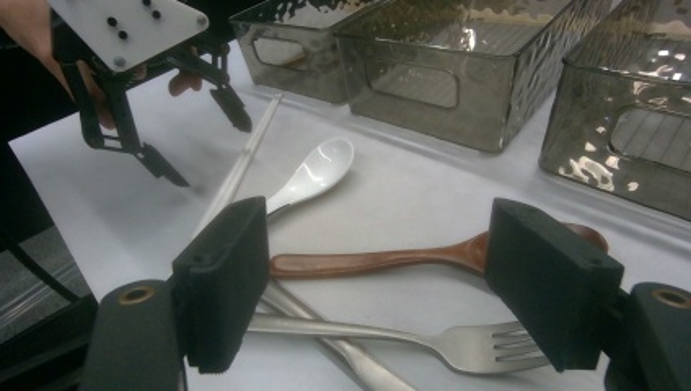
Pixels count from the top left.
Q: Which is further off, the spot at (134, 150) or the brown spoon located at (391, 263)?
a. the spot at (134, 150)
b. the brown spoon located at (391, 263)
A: a
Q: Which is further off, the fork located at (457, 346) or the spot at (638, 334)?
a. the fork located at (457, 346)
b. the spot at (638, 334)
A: a
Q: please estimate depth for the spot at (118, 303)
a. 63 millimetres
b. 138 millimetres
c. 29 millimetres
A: a
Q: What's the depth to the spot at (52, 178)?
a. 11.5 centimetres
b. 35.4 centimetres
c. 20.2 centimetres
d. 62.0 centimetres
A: b
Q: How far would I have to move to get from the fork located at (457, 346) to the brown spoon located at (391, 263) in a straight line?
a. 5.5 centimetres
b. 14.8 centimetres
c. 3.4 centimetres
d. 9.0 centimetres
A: a
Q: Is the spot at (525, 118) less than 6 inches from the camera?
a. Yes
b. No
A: b
